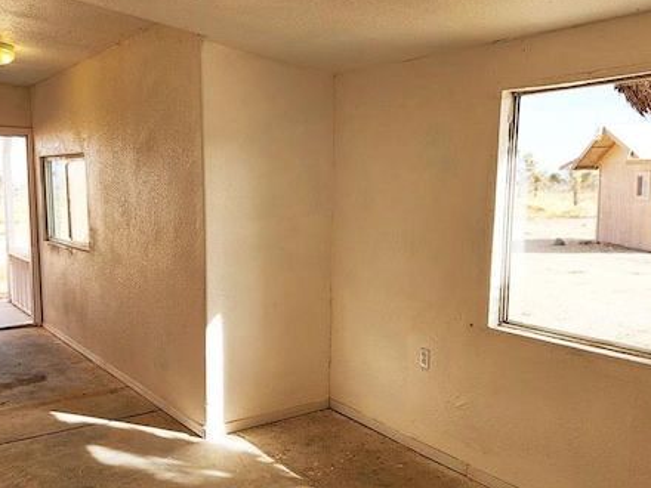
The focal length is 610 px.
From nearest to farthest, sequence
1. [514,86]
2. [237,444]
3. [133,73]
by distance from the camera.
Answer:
[514,86] → [237,444] → [133,73]

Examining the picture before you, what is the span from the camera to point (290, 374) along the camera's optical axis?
156 inches

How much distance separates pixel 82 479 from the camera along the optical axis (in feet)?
9.68

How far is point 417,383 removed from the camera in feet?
11.5

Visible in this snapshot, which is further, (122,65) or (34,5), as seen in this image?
(122,65)

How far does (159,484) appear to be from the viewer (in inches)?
116

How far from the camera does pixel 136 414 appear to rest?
3876 mm

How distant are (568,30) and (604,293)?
115 cm

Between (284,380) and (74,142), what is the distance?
284cm

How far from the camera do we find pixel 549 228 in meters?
2.98

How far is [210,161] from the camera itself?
346cm

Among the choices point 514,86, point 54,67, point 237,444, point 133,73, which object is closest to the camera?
point 514,86

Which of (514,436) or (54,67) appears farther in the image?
(54,67)

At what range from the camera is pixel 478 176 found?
3122 millimetres

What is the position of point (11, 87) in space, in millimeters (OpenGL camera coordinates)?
(-3148, 1561, -5968)

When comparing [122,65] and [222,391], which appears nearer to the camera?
[222,391]

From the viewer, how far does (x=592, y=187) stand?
9.32 ft

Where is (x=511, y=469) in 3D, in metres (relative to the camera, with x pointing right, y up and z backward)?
(0.91, -1.11, -2.99)

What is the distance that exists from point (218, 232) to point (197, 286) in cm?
35

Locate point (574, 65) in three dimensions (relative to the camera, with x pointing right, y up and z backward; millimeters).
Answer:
(1066, 763, -2741)

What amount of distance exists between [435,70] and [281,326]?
177cm

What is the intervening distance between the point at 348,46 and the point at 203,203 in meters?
1.16

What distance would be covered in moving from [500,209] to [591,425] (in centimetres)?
108
